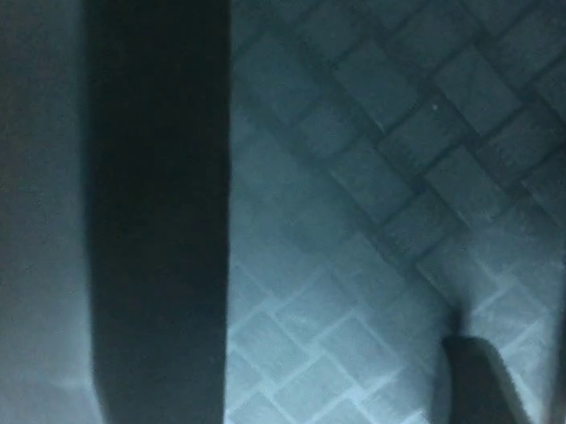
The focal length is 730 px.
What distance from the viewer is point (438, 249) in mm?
117

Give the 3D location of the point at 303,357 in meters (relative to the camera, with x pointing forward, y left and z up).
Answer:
(0.123, -0.003, -0.024)

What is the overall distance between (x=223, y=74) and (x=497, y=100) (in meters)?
0.042

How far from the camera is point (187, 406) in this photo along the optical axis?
0.377 feet

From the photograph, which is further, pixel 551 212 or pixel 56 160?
pixel 551 212

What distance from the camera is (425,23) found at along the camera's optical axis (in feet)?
0.355

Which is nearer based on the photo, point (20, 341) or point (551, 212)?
point (20, 341)

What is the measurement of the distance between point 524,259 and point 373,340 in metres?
0.028

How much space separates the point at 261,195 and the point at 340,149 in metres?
0.015

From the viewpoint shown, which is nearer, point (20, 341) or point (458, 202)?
point (20, 341)

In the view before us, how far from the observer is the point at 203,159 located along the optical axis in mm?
109

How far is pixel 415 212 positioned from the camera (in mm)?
116

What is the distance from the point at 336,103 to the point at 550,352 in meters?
0.054

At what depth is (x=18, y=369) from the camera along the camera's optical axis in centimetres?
9.4

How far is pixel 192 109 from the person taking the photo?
0.346ft

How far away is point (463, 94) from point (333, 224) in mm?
28

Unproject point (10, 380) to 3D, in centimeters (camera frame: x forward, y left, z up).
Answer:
(9.5, 3.5, -2.2)

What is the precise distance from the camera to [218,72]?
0.111 m

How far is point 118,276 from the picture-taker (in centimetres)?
9.4

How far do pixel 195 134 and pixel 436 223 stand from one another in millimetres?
40

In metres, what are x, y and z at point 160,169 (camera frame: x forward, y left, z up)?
(0.100, 0.017, 0.006)
